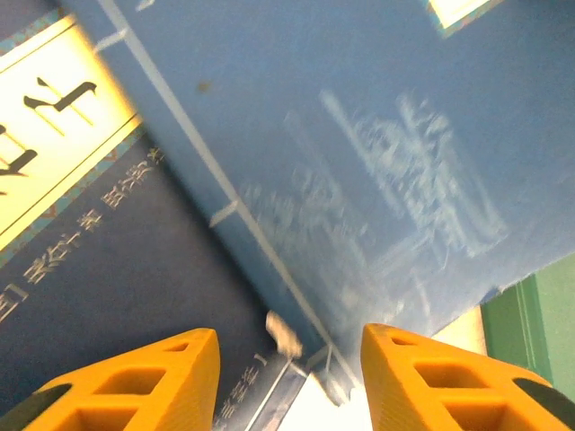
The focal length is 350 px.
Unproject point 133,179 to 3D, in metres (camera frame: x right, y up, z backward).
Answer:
(-0.038, 0.009, -0.087)

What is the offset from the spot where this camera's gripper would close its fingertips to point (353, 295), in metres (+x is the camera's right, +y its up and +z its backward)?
(0.017, 0.012, -0.006)

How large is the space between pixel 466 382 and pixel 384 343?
0.056 feet

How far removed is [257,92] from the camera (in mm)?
91

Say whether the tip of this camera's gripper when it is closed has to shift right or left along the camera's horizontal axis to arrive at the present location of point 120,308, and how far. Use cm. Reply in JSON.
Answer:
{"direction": "left", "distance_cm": 4.1}

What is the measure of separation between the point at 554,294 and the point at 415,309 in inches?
3.33

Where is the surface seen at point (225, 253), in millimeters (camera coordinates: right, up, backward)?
(-16, -10, -96)

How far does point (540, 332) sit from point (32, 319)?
0.172 metres

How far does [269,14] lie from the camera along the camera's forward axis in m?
0.091

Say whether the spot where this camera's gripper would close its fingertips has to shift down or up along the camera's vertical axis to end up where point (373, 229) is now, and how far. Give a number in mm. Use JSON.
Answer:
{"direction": "up", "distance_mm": 31}

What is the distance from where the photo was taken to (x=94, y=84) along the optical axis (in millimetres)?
85

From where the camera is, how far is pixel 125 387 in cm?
7.3

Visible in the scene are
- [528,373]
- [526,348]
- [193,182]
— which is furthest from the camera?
[526,348]

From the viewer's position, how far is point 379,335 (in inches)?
3.23

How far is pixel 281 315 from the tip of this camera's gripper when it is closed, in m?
0.008

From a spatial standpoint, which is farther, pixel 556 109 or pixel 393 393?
pixel 556 109

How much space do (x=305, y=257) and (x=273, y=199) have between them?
0.70 inches

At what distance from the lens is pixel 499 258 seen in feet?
0.339

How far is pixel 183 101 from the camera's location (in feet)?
0.288

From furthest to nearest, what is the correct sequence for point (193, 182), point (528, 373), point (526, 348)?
point (526, 348) → point (193, 182) → point (528, 373)

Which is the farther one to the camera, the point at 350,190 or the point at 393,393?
the point at 350,190

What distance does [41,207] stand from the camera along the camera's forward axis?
7.9 centimetres

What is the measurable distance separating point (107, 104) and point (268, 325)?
2.78 inches

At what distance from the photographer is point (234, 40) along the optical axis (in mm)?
89

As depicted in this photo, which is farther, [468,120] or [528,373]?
[468,120]

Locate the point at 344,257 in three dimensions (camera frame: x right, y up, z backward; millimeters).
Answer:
(17, -12, -97)

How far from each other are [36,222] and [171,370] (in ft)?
0.147
